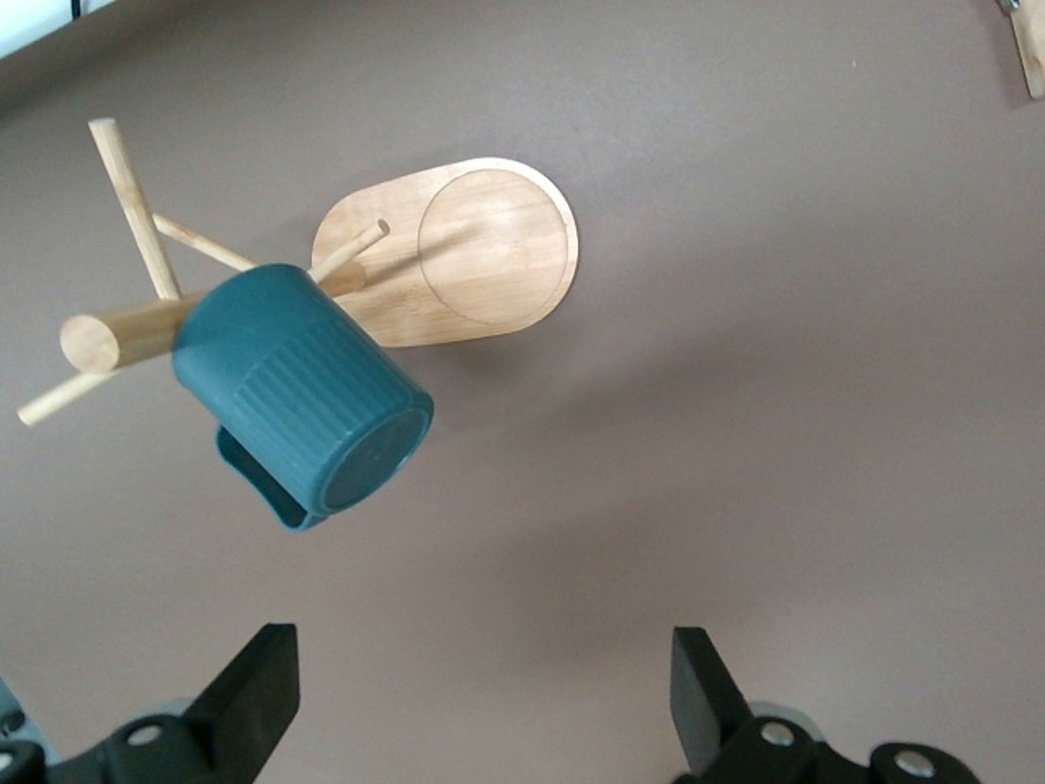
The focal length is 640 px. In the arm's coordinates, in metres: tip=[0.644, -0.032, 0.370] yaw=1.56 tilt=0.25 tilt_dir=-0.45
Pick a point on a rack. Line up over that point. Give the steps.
Rack: pixel (475, 247)
Going straight down, the gripper lands at: (563, 332)
Gap right in the image ≈ -0.069 m
Gap up in the image ≈ 0.069 m
Image right, in the arm's axes = (cos(yaw), sin(yaw)) = (cos(1.56), sin(1.56)) = (0.011, 1.000)
Image up, in the arm's axes = (-sin(yaw), cos(yaw)) = (-1.000, 0.011)
Move = gap right · image right + gap up · image up = -0.069 · (0.011, 1.000) + 0.069 · (-1.000, 0.011) = (-0.070, -0.068) m
New position = tip + move = (0.644, -0.032) + (-0.070, -0.068) = (0.574, -0.100) m
Distance to move = √((-0.070)² + (-0.068)²) = 0.098 m
Lined up to begin with (within 0.02 m)? 0.098 ≥ 0.02, so no
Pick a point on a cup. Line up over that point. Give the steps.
Cup: pixel (311, 402)
Going straight down, the gripper lands at: (563, 332)
Gap right in the image ≈ -0.093 m
Gap up in the image ≈ 0.027 m, ignoring height (the point only appears below the landing spot because of the viewpoint)
Image right, in the arm's axes = (cos(yaw), sin(yaw)) = (cos(1.56), sin(1.56)) = (0.011, 1.000)
Image up, in the arm's axes = (-sin(yaw), cos(yaw)) = (-1.000, 0.011)
Move = gap right · image right + gap up · image up = -0.093 · (0.011, 1.000) + 0.027 · (-1.000, 0.011) = (-0.028, -0.093) m
New position = tip + move = (0.644, -0.032) + (-0.028, -0.093) = (0.616, -0.125) m
Distance to move = √((-0.028)² + (-0.093)²) = 0.097 m
Lined up to begin with (within 0.02 m)? 0.097 ≥ 0.02, so no
